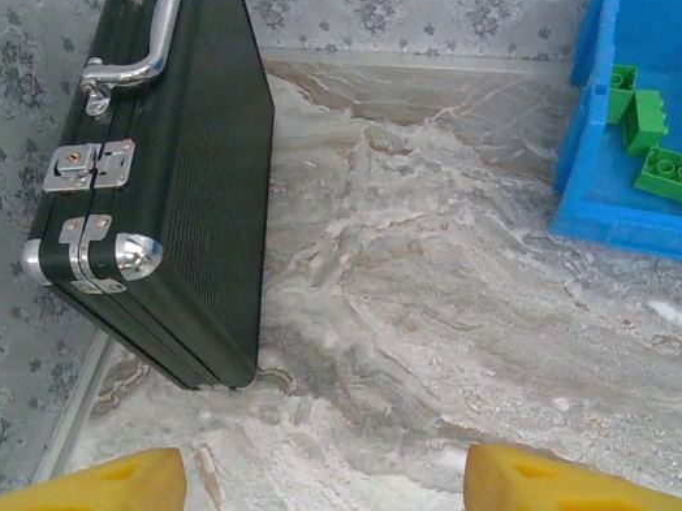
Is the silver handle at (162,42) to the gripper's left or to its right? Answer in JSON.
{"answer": "left"}
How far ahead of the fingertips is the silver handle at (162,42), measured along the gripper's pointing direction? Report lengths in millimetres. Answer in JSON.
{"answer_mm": 225}
